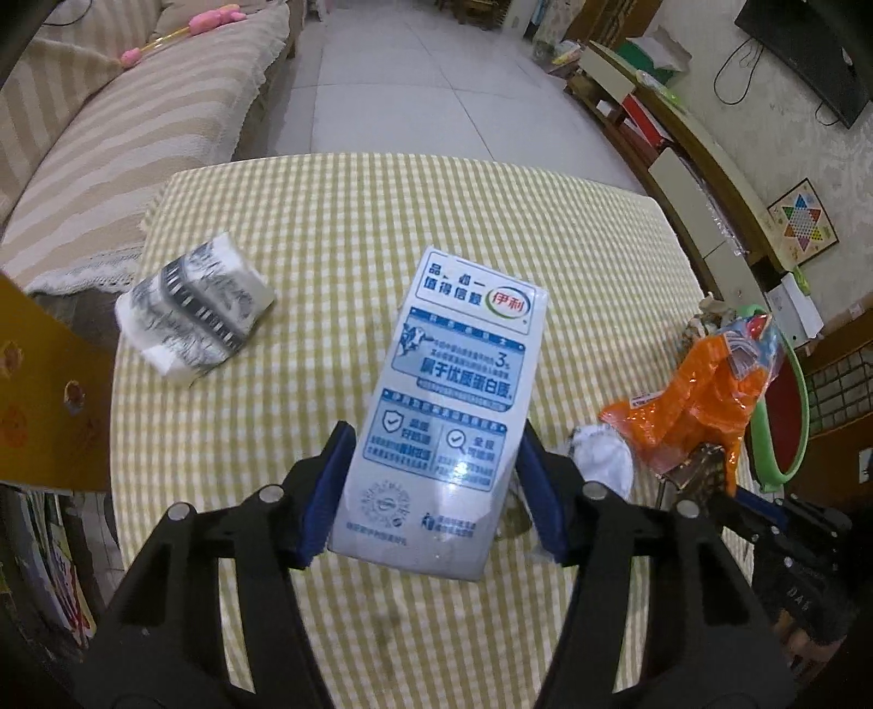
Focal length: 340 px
- From this photo, how wide is the milk carton, in cm? Answer in a sentence.
- The real width of the milk carton is roughly 5.1 cm.
- farther from camera: the crushed cup or the checked table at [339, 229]? Answer in a sentence.
- Seen from the camera, of the crushed cup and the checked table the further one is the checked table.
- Checking: how far is the milk carton from my camera right now, in cm? Answer in a sentence.
- The depth at the milk carton is 10.9 cm.
